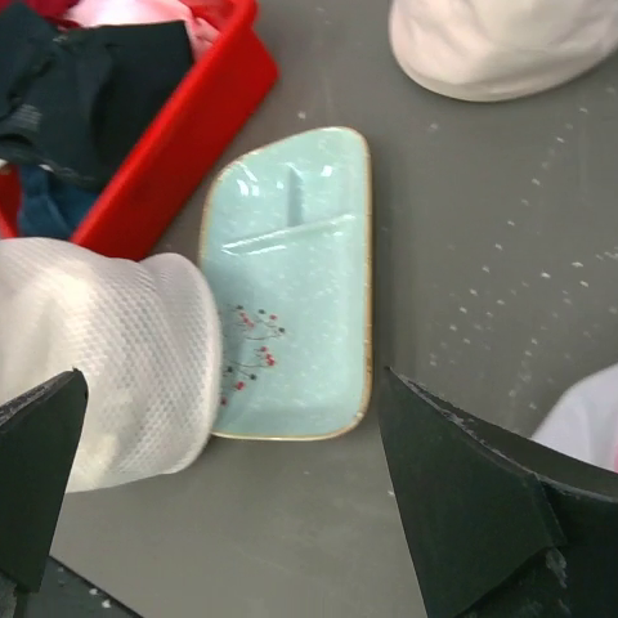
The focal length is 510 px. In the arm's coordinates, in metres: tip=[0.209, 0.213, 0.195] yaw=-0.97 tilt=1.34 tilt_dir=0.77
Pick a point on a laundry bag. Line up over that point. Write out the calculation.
Laundry bag: pixel (39, 308)
Where the gripper would land: (417, 455)
Error right in the image: about -0.156 m
Error up in the image: about 0.074 m
Image right, in the arm's axes = (cos(yaw), sin(yaw)) = (cos(-0.97), sin(-0.97)) = (0.565, -0.825)
Image up, in the arm's axes = (-sin(yaw), cos(yaw)) = (0.825, 0.565)
Move = error right * image right + error up * image up = -0.156 * (0.565, -0.825) + 0.074 * (0.825, 0.565) = (-0.027, 0.171) m
Target = tip + move = (0.209, 0.213) + (-0.027, 0.171) = (0.182, 0.384) m
Distance to move = sqrt((-0.027)^2 + 0.171^2) = 0.173 m
Lined up already (within 0.02 m)? 0.173 >= 0.02, so no
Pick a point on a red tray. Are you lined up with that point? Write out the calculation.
Red tray: pixel (224, 86)
Where the gripper would land: (417, 455)
Error right in the image: about -0.096 m
Error up in the image: about 0.286 m
Image right, in the arm's axes = (cos(yaw), sin(yaw)) = (cos(-0.97), sin(-0.97)) = (0.565, -0.825)
Image up, in the arm's axes = (-sin(yaw), cos(yaw)) = (0.825, 0.565)
Move = error right * image right + error up * image up = -0.096 * (0.565, -0.825) + 0.286 * (0.825, 0.565) = (0.182, 0.241) m
Target = tip + move = (0.209, 0.213) + (0.182, 0.241) = (0.391, 0.454) m
Distance to move = sqrt(0.182^2 + 0.241^2) = 0.302 m
Lined up (within 0.02 m)? 0.302 >= 0.02, so no
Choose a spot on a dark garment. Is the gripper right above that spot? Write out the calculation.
Dark garment: pixel (65, 102)
Where the gripper would land: (417, 455)
Error right in the image: about -0.208 m
Error up in the image: about 0.279 m
Image right, in the arm's axes = (cos(yaw), sin(yaw)) = (cos(-0.97), sin(-0.97)) = (0.565, -0.825)
Image up, in the arm's axes = (-sin(yaw), cos(yaw)) = (0.825, 0.565)
Move = error right * image right + error up * image up = -0.208 * (0.565, -0.825) + 0.279 * (0.825, 0.565) = (0.113, 0.329) m
Target = tip + move = (0.209, 0.213) + (0.113, 0.329) = (0.322, 0.542) m
Distance to move = sqrt(0.113^2 + 0.329^2) = 0.348 m
Lined up (within 0.02 m)? 0.348 >= 0.02, so no
